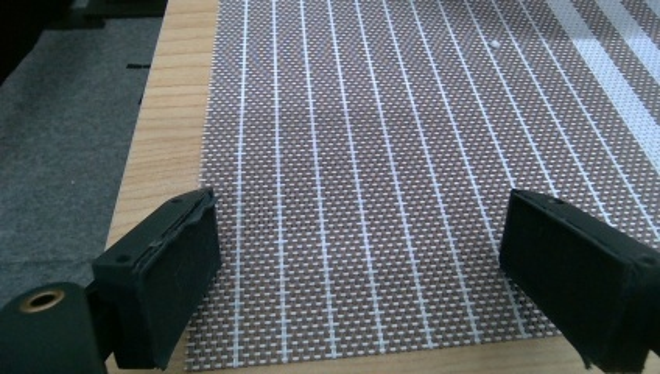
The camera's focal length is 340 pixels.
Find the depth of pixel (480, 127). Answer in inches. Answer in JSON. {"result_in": 4.8}
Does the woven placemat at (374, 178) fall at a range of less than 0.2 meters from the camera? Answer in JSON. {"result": true}
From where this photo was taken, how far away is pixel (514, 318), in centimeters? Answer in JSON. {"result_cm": 9.2}
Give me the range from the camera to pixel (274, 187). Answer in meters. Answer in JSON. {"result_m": 0.111}
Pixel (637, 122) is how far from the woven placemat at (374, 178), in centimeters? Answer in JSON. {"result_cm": 10.1}
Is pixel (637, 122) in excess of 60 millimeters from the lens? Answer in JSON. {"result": true}
